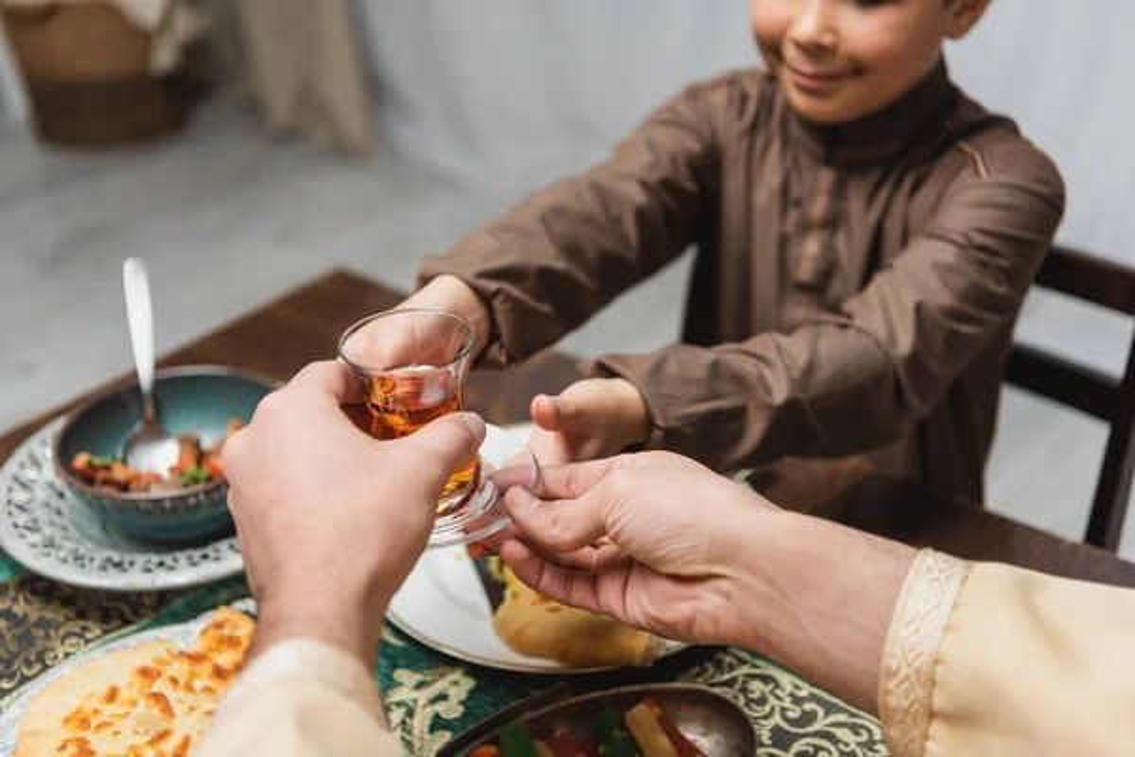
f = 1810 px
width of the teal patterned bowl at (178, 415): 14 centimeters
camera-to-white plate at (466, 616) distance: 107 centimeters
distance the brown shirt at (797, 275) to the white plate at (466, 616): 41 centimeters
